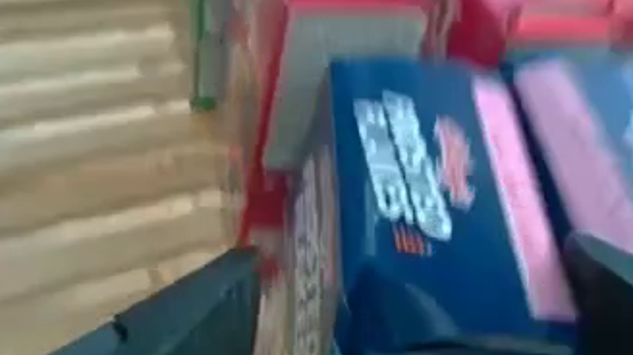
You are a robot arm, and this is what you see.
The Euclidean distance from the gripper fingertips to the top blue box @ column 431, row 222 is 0.8 centimetres.
